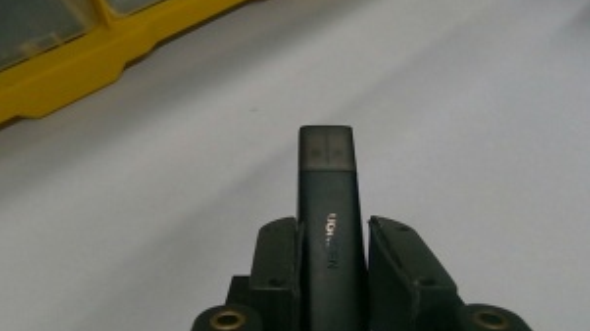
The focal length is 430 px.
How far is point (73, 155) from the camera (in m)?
0.22
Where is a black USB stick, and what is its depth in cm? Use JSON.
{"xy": [332, 273], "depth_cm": 9.1}
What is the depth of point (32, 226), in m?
0.20
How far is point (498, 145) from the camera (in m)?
0.23
